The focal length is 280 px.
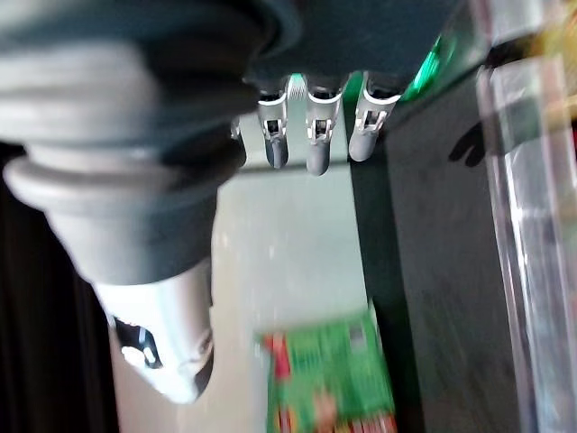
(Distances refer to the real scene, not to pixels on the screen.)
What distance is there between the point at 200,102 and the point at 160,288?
0.135 feet

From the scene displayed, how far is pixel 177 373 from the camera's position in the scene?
3.07 inches

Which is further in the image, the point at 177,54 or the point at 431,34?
the point at 431,34

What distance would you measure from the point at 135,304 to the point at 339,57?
0.252ft

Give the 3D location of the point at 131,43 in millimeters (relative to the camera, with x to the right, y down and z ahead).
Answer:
(-20, -25, 39)

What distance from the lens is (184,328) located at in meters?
0.07

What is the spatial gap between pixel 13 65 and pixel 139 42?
0.02 metres

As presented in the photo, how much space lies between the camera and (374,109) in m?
0.14

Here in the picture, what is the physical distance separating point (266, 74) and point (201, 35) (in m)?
0.03

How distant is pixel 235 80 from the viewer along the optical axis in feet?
0.17

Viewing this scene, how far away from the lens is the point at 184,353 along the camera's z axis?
3.01 inches

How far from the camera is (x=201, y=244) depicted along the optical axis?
0.221 feet

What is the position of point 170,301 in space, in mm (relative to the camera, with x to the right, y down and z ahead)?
(-25, 17, 68)

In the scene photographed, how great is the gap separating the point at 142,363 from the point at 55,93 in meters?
0.07

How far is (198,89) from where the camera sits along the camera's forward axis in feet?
0.15

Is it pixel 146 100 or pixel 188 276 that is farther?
pixel 188 276

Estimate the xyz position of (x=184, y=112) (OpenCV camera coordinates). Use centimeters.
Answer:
(-1.5, -1.9, 4.7)

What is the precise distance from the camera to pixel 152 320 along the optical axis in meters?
0.07

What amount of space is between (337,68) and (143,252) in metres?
0.07

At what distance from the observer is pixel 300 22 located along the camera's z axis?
0.182 feet
